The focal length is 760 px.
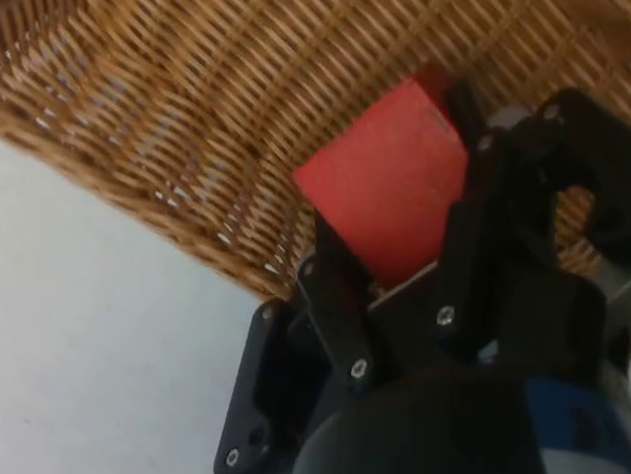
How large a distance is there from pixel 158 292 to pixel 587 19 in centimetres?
24.9

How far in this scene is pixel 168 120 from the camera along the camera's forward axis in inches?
12.24

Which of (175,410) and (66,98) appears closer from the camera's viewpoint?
(66,98)

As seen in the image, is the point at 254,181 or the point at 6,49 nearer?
the point at 6,49

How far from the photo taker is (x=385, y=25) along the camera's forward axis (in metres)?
0.300

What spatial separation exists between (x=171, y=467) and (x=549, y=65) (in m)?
0.356

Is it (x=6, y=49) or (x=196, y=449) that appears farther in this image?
(x=196, y=449)

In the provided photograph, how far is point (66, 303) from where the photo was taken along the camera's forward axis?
418mm

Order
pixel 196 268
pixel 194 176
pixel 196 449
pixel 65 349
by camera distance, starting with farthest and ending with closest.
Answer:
pixel 196 449 > pixel 65 349 > pixel 196 268 > pixel 194 176

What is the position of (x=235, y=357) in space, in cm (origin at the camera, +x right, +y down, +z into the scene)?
(-4.6, 7.0, 43.8)

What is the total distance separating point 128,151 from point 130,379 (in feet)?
0.651

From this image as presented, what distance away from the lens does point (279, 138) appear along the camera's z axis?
329mm

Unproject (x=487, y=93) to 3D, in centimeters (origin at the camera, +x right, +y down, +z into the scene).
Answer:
(7.1, -5.9, 31.6)

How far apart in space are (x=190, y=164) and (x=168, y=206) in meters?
0.022

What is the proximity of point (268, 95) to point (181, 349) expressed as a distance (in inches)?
7.07

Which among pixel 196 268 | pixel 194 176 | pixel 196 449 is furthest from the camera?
pixel 196 449

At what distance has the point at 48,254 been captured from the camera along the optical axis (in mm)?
397

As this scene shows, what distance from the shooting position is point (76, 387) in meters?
0.461

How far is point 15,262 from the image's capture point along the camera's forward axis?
0.402m

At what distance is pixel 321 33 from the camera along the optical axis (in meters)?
0.302

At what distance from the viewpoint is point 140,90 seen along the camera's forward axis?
30.9 cm

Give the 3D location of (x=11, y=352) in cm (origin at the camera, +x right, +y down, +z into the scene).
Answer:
(-17.7, 6.7, 44.6)

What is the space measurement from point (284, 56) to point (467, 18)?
73mm
